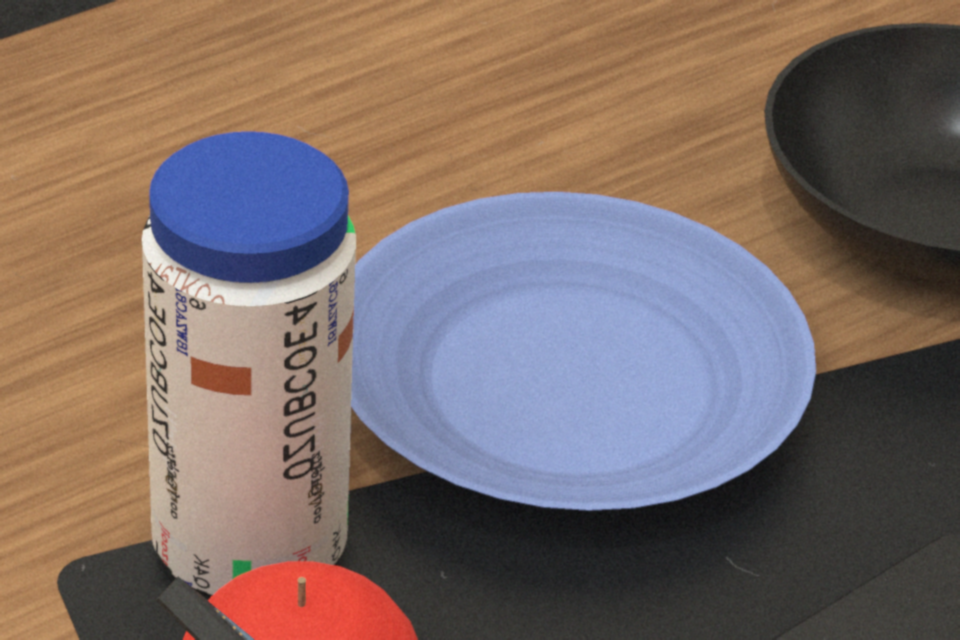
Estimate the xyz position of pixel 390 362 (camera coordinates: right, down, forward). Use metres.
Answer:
(-0.032, 0.015, 1.007)

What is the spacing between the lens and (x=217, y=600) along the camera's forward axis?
84.1 cm

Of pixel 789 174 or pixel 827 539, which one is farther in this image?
pixel 789 174

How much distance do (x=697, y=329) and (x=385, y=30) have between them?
23.3cm

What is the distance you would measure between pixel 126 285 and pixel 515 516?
0.187m

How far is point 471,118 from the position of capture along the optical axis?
1.145m

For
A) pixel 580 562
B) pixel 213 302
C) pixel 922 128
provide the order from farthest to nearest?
pixel 922 128
pixel 580 562
pixel 213 302

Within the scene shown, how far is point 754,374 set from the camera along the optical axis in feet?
3.314

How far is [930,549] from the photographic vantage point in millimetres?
946

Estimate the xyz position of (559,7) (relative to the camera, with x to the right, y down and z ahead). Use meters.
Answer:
(0.034, -0.135, 1.211)

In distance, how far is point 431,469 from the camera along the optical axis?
0.947 m

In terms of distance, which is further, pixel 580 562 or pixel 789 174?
pixel 789 174

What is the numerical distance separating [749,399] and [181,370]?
0.764 ft

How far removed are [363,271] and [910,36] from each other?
0.857 feet

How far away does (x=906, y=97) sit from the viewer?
1139mm

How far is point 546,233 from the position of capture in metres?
1.063

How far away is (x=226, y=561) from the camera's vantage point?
0.909 metres

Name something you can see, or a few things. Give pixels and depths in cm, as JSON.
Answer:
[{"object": "plate", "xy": [576, 351], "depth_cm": 102.8}]
